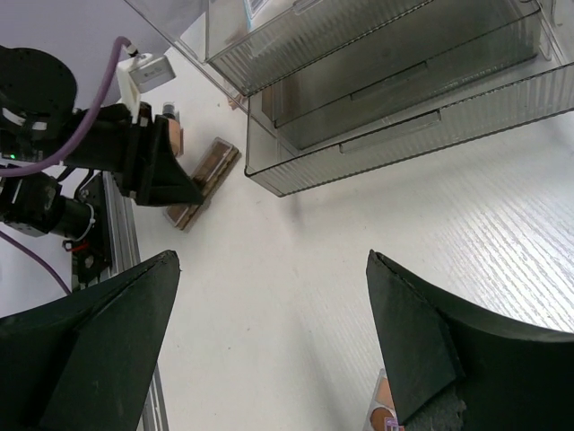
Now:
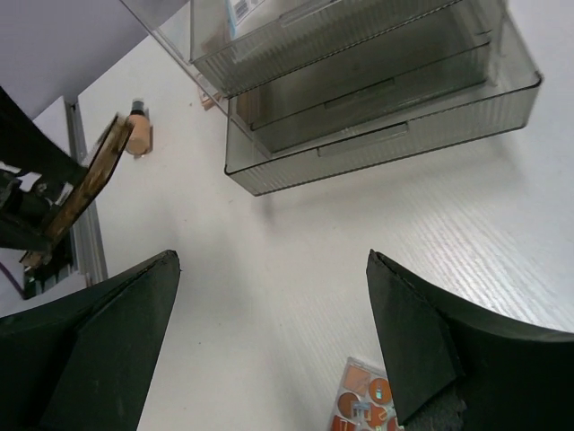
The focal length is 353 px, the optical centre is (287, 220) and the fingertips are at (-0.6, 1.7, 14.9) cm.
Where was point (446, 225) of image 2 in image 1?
[490, 223]
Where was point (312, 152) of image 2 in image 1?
[334, 148]
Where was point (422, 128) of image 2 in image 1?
[458, 116]
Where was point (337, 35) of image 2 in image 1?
[359, 18]
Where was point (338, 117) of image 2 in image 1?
[367, 108]
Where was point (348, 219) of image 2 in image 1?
[379, 218]
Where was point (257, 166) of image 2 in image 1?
[278, 166]
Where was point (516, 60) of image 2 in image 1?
[572, 28]
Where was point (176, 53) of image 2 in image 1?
[191, 54]
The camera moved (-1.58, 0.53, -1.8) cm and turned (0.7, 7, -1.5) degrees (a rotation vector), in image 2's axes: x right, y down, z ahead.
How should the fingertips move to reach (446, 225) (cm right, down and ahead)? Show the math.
Same point in image 1: (490, 223)
Lens distortion: small, but the shift is too small to rely on once the turn is undone
Estimated depth ≈ 31.8 cm
Right of the camera = (x − centre x) × depth ÷ focal length = (446 − 287) × 31.8 ÷ 353 = 14.3 cm
Down from the camera = (y − centre y) × depth ÷ focal length = (225 − 220) × 31.8 ÷ 353 = 0.5 cm
From the fingertips = (right, down, depth) − fingertips = (14.3, 0.5, 31.8) − (-0.6, 1.7, 14.9) = (14.9, -1.2, 16.9) cm
Between the fingers? no
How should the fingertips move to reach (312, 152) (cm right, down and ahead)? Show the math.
Same point in image 1: (334, 148)
Lens distortion: small
With the camera's turn undone = (334, 148) rotated by (-0.7, -7, 1.5) degrees = (292, 154)
Shift in x = 292 − 312 = -20 px
Pixels from centre = 292 − 287 = 5 px
Depth = (focal length × move right − pixels from centre × move ahead) ÷ shift = (353 × (-1.58) − 5 × (-1.8)) ÷ (-20) = (-557.74 − (-9)) ÷ (-20) = -548.74 ÷ (-20) = 27.4 cm
Right of the camera = (x − centre x) × depth ÷ focal length = (312 − 287) × 27.4 ÷ 353 = 1.9 cm
Down from the camera = (y − centre y) × depth ÷ focal length = (152 − 220) × 27.4 ÷ 353 = -5.3 cm
From the fingertips = (right, down, depth) − fingertips = (1.9, -5.3, 27.4) − (-0.6, 1.7, 14.9) = (2.5, -7.0, 12.5) cm
Between the fingers? no
